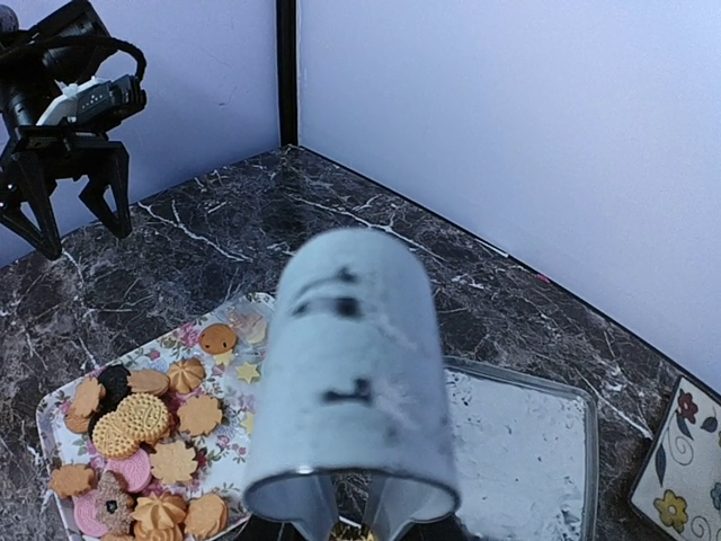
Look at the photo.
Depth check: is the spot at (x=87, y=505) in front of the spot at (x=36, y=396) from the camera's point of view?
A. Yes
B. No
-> A
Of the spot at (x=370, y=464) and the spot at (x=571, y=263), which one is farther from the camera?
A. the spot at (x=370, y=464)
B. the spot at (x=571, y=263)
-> B
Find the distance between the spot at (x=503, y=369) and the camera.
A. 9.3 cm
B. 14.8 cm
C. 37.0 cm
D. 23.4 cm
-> C
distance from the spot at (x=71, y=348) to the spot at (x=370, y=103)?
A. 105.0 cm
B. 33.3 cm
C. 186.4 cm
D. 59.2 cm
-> D
